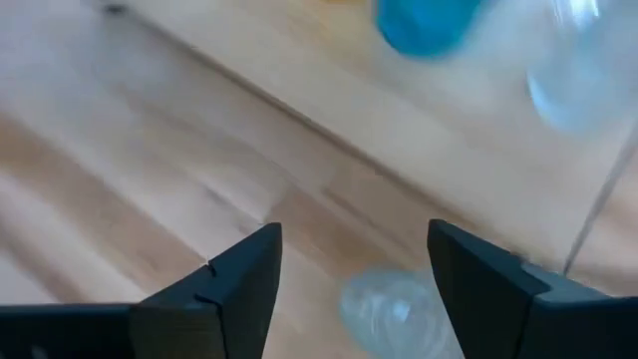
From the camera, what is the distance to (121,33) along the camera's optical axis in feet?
0.936

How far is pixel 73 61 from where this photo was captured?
28.3 cm

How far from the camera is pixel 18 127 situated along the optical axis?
0.895 feet

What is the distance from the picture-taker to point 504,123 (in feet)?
0.641

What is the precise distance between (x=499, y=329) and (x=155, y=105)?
28.3cm

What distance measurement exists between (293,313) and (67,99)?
0.860ft

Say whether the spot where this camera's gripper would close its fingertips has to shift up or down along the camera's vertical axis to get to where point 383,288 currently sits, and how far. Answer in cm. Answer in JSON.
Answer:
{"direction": "down", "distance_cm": 5.6}

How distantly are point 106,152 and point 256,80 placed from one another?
0.482ft

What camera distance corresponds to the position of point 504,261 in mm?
74

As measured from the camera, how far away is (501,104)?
0.198m

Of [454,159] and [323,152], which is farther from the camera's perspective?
[323,152]

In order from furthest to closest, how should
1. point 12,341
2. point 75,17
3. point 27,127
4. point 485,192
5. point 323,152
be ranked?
point 75,17 > point 27,127 > point 323,152 > point 485,192 > point 12,341

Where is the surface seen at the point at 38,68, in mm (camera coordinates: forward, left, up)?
(284, 254, 99)

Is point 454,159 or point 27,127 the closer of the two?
point 454,159

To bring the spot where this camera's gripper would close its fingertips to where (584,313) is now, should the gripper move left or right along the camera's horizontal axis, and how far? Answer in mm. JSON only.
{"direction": "right", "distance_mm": 29}

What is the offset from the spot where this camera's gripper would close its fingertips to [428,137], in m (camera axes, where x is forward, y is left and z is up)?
(0.089, -0.053, 0.045)

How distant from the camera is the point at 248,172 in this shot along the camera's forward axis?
24.8 centimetres

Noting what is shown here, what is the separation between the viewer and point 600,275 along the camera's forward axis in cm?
21.3

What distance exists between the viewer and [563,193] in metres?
0.184

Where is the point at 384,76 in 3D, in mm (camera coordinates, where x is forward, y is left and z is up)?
(209, -38, 67)

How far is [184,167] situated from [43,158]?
0.124 metres

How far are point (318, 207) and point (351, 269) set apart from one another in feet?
0.162

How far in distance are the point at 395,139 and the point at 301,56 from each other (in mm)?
84

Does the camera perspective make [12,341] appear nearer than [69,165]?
Yes

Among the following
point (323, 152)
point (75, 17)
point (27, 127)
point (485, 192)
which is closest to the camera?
point (485, 192)

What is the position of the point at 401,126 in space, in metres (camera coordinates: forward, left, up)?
(0.201, -0.047, 0.034)

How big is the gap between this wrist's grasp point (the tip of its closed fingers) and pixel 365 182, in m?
0.132
